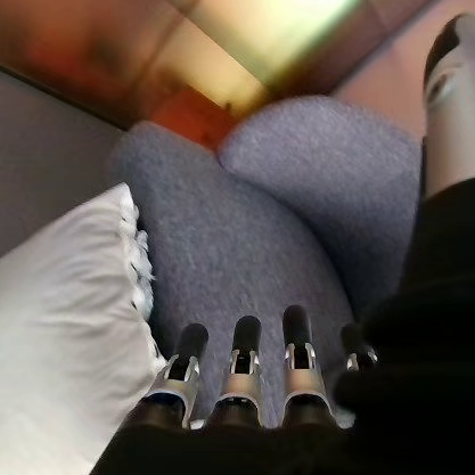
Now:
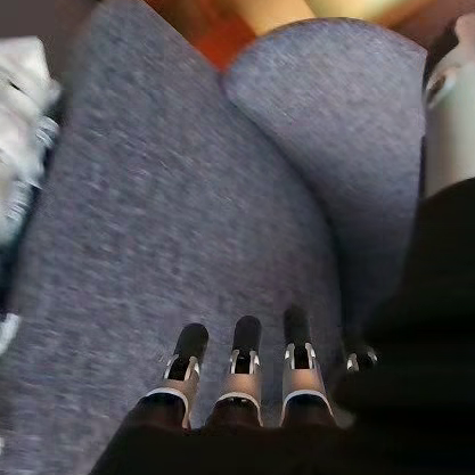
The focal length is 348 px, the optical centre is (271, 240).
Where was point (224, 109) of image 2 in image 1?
[229, 181]
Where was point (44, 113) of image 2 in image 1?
[137, 229]
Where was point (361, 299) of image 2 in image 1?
[358, 285]
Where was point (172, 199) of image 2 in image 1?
[232, 259]
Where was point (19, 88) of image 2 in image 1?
[125, 219]
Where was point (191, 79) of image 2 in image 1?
[205, 168]
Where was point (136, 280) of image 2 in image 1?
[236, 318]
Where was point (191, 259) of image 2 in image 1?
[256, 294]
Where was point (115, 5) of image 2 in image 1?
[146, 137]
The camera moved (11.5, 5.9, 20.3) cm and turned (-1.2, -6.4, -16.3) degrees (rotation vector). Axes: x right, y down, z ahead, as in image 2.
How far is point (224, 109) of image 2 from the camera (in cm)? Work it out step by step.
Match in image 1: (229, 181)
Lens distortion: small
Corrected for the turn = (229, 181) rotated by (1.2, 6.4, 16.3) degrees = (287, 170)
Disparity in x = 287 − 224 = 63 px
Pixels from centre = 287 − 271 = 16 px
Depth = (focal length × move right − pixels from centre × move ahead) ÷ disparity = (348 × 11.5 − 16 × 20.3) ÷ 63 = (4002 − 324.8) ÷ 63 = 3677.2 ÷ 63 = 58.4 cm
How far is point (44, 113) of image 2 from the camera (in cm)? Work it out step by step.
Match in image 1: (137, 229)
Lens distortion: small
Corrected for the turn = (137, 229) rotated by (1.2, 6.4, 16.3) degrees = (188, 192)
Disparity in x = 188 − 44 = 144 px
Pixels from centre = 188 − 271 = -83 px
Depth = (focal length × move right − pixels from centre × move ahead) ÷ disparity = (348 × 11.5 − (-83) × 20.3) ÷ 144 = (4002 − (-1684.9)) ÷ 144 = 5686.9 ÷ 144 = 39.5 cm
